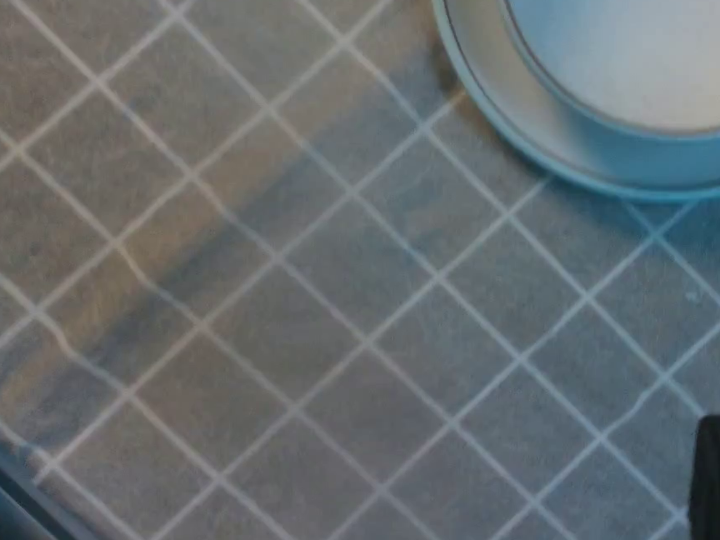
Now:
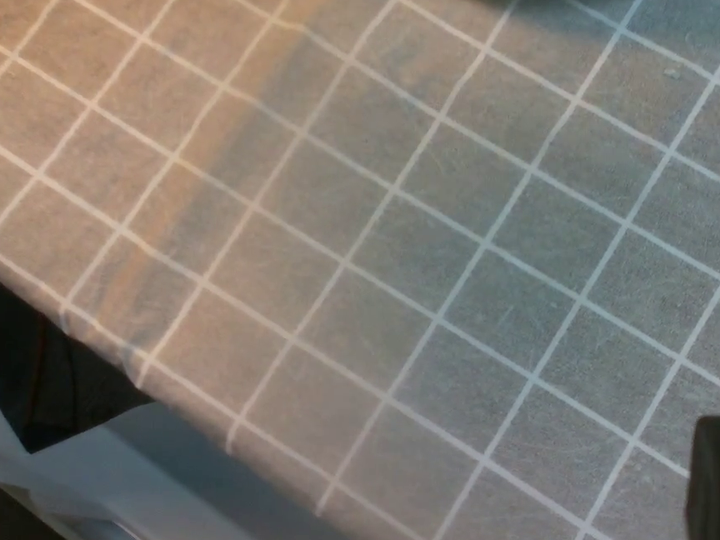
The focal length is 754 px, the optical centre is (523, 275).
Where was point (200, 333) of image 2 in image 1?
[116, 451]
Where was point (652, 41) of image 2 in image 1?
[684, 257]
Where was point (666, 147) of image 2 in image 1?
[662, 370]
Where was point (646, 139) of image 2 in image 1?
[645, 357]
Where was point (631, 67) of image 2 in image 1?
[653, 279]
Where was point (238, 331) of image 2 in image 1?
[161, 458]
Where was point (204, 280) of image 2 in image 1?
[130, 392]
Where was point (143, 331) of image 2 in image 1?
[49, 433]
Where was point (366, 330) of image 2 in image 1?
[303, 488]
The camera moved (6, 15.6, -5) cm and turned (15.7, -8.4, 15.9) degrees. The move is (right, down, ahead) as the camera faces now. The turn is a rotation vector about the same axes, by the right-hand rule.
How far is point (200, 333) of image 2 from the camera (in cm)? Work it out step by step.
Match in image 1: (116, 451)
Lens distortion: small
With the camera's turn undone = (116, 451) rotated by (-15.7, 8.4, -15.9) degrees = (303, 770)
Disparity in y = 770 - 333 = 437 px
Pixels from centre = 770 - 275 = 495 px
Depth = (focal length * move down - pixels from centre * move ahead) / disparity = (754 * 15.6 - 495 * (-5)) / 437 = (11762.4 - (-2475)) / 437 = 14237.4 / 437 = 32.6 cm
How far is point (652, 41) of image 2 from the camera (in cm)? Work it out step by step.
Match in image 1: (684, 257)
Lens distortion: small
With the camera's turn undone = (684, 257) rotated by (-15.7, 8.4, -15.9) degrees = (826, 406)
Disparity in y = 406 - 41 = 365 px
Pixels from centre = 406 - 275 = 131 px
Depth = (focal length * move down - pixels from centre * move ahead) / disparity = (754 * 15.6 - 131 * (-5)) / 365 = (11762.4 - (-655)) / 365 = 12417.4 / 365 = 34.0 cm
